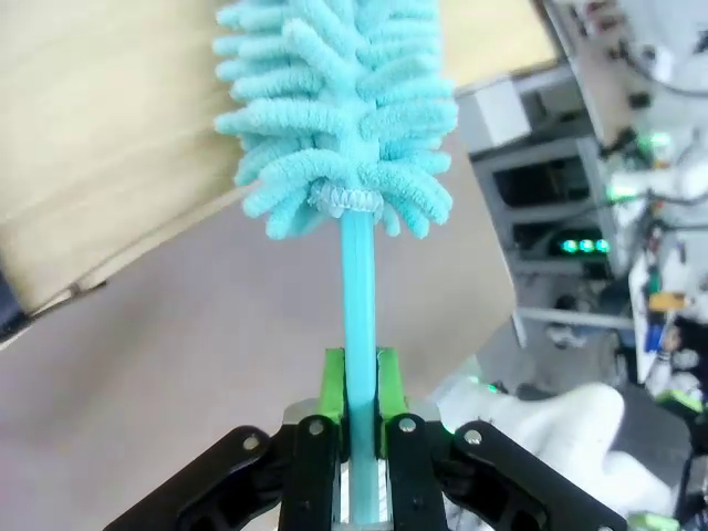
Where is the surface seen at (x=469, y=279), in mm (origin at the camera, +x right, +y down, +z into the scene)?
(205, 13, 700)

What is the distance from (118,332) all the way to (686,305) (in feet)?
6.69

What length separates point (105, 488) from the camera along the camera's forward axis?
0.39 m

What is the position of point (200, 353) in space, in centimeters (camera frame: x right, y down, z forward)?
(-19.1, 10.1, 46.7)

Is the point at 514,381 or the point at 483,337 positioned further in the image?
the point at 514,381

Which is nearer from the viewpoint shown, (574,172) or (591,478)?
(591,478)

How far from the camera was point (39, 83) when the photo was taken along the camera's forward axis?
10.5 centimetres

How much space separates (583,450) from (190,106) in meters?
0.70

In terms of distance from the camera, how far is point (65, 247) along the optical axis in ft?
0.38

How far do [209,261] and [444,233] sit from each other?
38.5cm

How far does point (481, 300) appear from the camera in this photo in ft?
2.36

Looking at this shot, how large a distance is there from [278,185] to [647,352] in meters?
2.00

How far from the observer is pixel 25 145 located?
106 millimetres

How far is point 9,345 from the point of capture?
33.8 cm

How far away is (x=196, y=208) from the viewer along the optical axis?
14.3cm

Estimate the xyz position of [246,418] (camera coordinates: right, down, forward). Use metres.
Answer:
(-0.144, 0.195, 0.498)

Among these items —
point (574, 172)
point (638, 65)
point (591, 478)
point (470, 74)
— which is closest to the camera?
point (470, 74)

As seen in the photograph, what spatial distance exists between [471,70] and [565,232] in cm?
201.9

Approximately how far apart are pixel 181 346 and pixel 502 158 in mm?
1543

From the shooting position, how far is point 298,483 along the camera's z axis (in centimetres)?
8.4

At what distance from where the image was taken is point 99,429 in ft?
1.30

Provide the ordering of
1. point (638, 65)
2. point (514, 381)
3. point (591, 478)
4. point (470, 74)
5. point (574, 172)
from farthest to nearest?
point (514, 381)
point (574, 172)
point (638, 65)
point (591, 478)
point (470, 74)

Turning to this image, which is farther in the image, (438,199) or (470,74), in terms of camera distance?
(470,74)
